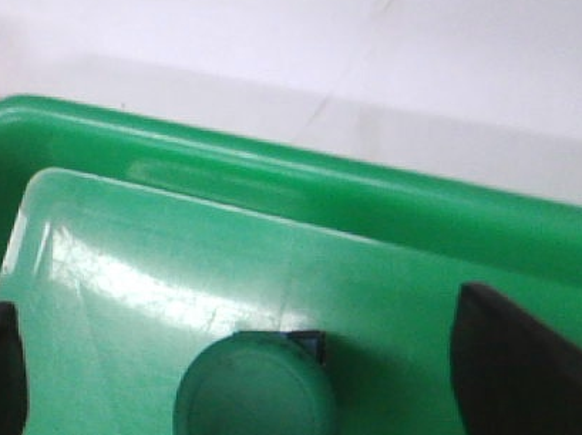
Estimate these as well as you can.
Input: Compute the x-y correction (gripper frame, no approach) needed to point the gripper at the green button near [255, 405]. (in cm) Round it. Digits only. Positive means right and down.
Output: [0, 4]
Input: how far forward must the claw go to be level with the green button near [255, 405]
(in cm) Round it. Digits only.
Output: 3
